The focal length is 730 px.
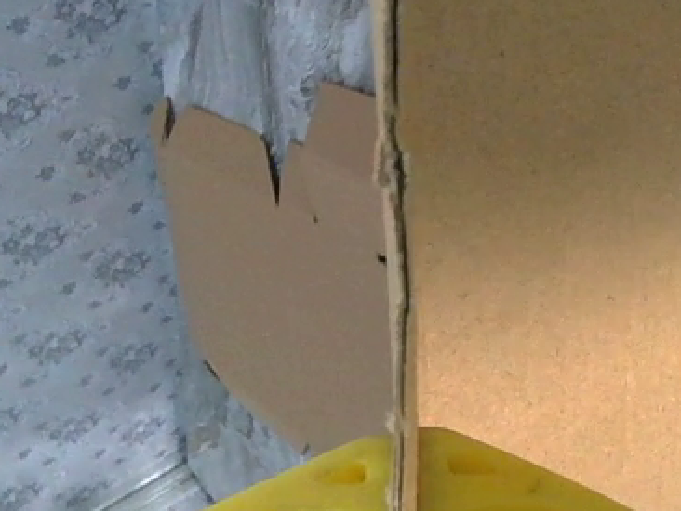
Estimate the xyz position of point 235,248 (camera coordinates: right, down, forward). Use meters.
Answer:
(-0.071, -0.006, 0.508)

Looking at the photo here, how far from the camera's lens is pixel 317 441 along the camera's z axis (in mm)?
530

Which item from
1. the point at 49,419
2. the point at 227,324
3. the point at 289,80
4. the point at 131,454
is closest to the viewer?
the point at 289,80

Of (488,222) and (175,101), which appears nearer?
(488,222)

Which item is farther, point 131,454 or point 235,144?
point 131,454

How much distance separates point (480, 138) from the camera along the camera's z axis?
107 mm

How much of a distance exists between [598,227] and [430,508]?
2.48 inches

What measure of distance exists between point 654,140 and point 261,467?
58.3 centimetres

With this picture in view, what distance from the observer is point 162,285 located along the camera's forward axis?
0.692 meters

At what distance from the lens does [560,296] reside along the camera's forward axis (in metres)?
0.119

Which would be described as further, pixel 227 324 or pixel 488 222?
pixel 227 324

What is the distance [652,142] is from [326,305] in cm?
32.9

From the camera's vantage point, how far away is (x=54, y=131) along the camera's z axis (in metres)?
0.533

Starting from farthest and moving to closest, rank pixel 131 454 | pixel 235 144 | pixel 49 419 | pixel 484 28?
pixel 131 454, pixel 49 419, pixel 235 144, pixel 484 28

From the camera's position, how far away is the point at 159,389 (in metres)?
0.777

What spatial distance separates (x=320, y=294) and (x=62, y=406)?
0.377 m

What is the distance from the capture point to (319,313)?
0.446 meters

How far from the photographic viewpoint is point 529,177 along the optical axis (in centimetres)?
11.1

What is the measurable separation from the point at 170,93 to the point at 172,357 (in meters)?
0.327

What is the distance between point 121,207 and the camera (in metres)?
0.611

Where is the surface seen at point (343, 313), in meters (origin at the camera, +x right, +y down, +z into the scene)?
(0.002, 0.032, 0.423)

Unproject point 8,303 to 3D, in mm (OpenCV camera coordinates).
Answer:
(-260, 37, 596)

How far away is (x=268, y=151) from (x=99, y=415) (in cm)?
41.9
